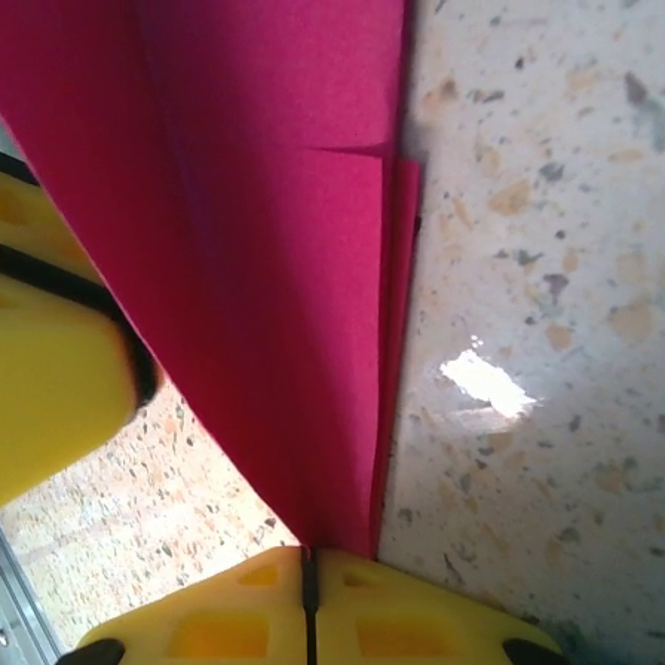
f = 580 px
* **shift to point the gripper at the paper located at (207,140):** Left by 1.4 cm, up by 6.5 cm.
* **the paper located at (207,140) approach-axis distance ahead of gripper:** 1.3 cm.
